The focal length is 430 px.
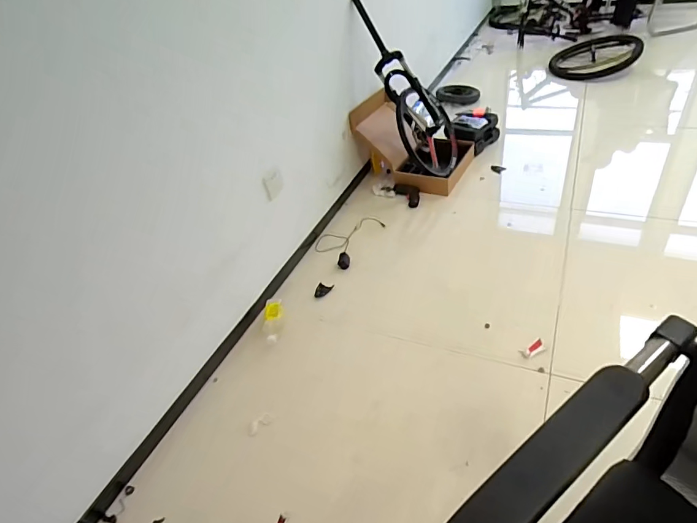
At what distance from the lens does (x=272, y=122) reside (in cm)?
144.2

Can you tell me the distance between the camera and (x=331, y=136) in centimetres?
173.8

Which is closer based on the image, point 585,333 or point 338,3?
point 585,333

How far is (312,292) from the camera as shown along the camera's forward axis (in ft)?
4.856

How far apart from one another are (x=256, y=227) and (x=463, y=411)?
843 mm

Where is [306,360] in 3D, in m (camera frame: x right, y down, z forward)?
(-0.119, 0.285, 1.267)

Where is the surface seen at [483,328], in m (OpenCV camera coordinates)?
(0.394, 0.194, 1.237)

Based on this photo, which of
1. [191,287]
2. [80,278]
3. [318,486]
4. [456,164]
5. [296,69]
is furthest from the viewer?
[456,164]

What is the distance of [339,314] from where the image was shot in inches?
54.87

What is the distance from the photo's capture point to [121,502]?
105.8 cm

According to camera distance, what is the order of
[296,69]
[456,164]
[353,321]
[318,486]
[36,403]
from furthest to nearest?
1. [456,164]
2. [296,69]
3. [353,321]
4. [318,486]
5. [36,403]

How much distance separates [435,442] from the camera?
1.025 meters

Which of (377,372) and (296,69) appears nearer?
(377,372)

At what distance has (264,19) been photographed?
135.0 cm

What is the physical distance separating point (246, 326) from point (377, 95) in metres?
1.192

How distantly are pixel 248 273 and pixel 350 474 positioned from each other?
0.679 metres

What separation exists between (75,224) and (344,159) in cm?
127.1

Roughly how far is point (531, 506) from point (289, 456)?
836mm

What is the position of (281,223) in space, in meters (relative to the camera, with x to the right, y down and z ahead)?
(-0.233, -0.135, 1.551)

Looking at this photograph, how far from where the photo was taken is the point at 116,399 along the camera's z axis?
98.6 cm

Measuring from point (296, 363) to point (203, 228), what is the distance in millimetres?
453

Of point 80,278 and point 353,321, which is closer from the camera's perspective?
point 80,278

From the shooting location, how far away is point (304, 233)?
5.443 ft
